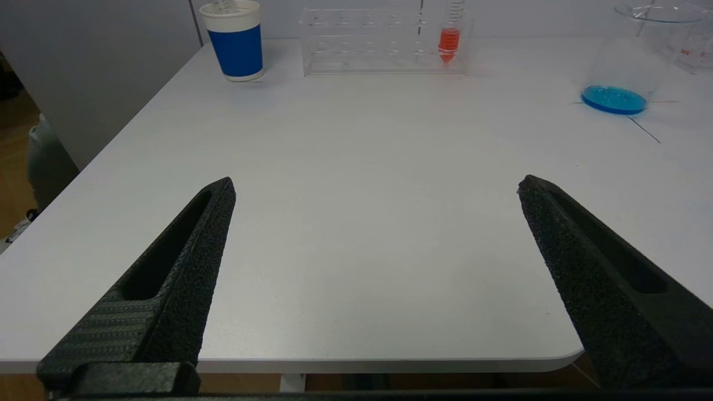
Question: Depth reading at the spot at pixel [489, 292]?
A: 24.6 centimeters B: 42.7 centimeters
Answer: A

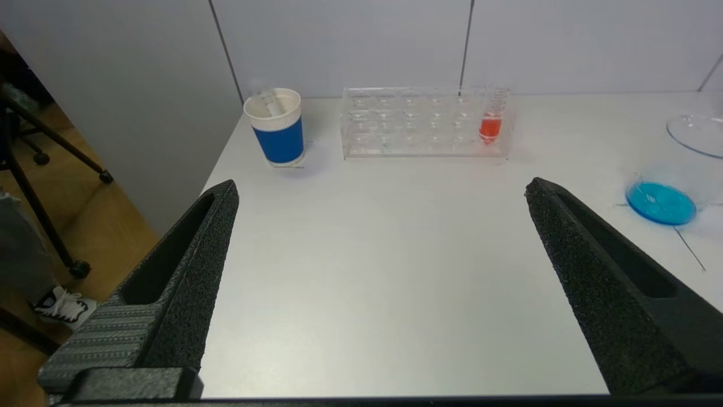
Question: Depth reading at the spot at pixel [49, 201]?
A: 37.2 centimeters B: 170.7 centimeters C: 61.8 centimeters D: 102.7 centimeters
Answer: B

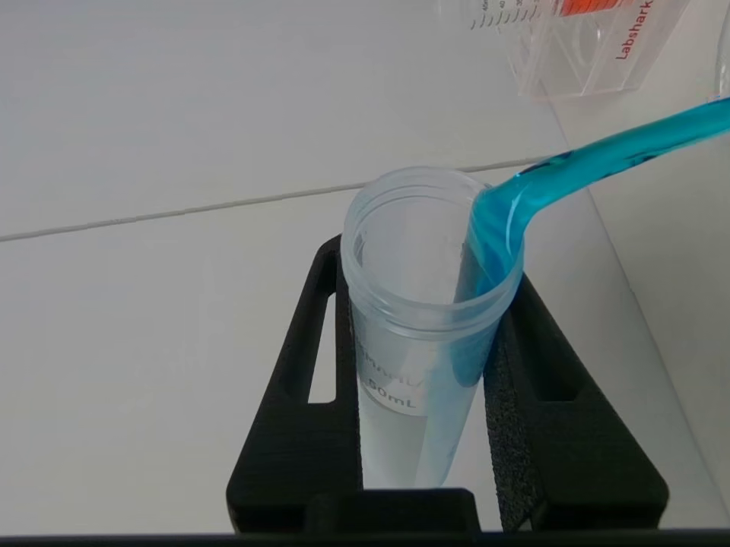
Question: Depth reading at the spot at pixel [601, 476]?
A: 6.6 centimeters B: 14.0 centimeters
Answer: A

